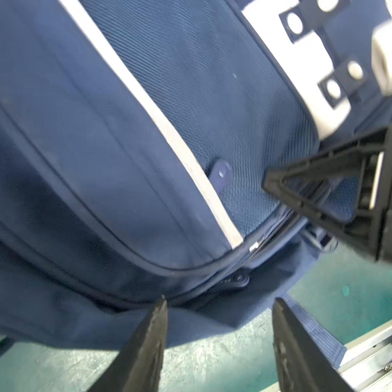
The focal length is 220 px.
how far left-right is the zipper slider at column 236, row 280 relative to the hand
1.4 cm to the right
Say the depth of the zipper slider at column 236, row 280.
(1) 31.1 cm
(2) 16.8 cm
(2)
